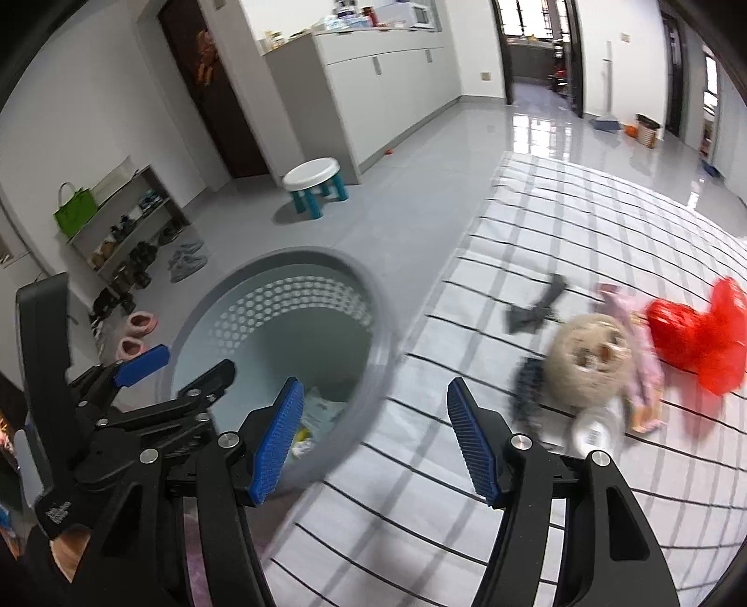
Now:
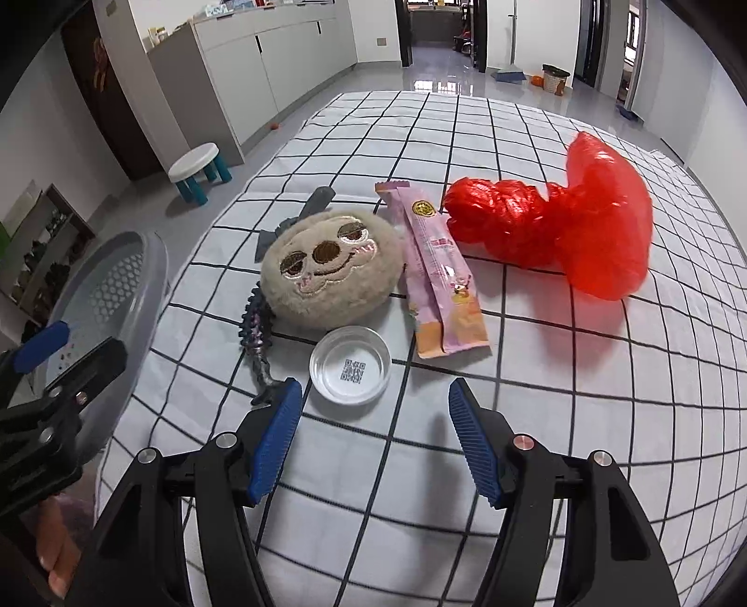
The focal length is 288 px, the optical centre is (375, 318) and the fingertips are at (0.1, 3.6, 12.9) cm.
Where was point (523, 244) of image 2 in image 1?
[686, 355]
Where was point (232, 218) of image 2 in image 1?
[464, 277]
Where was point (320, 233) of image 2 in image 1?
[598, 336]
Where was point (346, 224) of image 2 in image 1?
[611, 331]
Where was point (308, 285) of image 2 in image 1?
[595, 378]
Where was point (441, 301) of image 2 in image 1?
[649, 394]
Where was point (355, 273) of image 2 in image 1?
[621, 373]
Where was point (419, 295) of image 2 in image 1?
[633, 386]
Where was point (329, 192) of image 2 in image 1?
[563, 281]
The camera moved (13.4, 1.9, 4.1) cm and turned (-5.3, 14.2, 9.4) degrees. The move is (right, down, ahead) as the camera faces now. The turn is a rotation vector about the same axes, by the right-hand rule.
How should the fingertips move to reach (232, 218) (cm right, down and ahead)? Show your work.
Match in image 1: (464, 277)
Lens distortion: too large to triangulate
Depth ≈ 21.9 cm
Right of the camera ≈ -12.5 cm
Down from the camera ≈ -8.8 cm
From the fingertips = (right, down, depth) - fingertips = (-12.5, -8.8, 21.9) - (0.1, 3.6, 12.9) = (-12.6, -12.4, 9.0) cm
Between the fingers? no
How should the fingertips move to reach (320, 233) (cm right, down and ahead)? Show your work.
Match in image 1: (598, 336)
Lens distortion: too large to triangulate
Depth ≈ 13.9 cm
Right of the camera ≈ -2.8 cm
Down from the camera ≈ -4.3 cm
From the fingertips = (right, down, depth) - fingertips = (-2.8, -4.3, 13.9) - (0.1, 3.6, 12.9) = (-2.9, -7.9, 1.0) cm
Between the fingers? no
